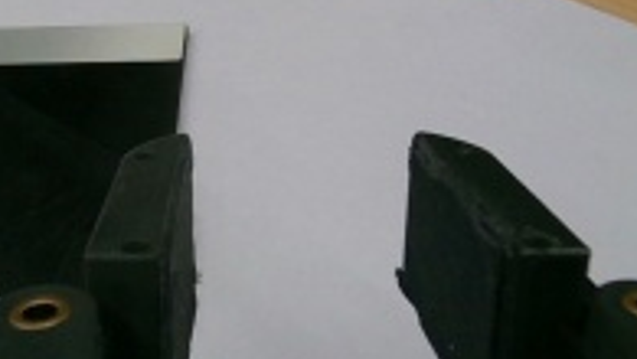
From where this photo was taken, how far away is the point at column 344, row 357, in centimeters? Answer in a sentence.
Relative to the camera, the point at column 344, row 357 sits at a depth of 21.9 centimeters.

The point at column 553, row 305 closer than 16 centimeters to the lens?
Yep

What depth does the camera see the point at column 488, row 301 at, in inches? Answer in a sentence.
In this image, the depth of the point at column 488, row 301 is roughly 3.1 inches.

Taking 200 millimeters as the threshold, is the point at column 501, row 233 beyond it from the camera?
Nope

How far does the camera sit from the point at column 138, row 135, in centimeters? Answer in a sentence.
From the lens, the point at column 138, row 135 is about 26.9 centimeters away.

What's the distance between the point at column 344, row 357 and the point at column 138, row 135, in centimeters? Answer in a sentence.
The distance of the point at column 344, row 357 from the point at column 138, row 135 is about 11.6 centimeters.

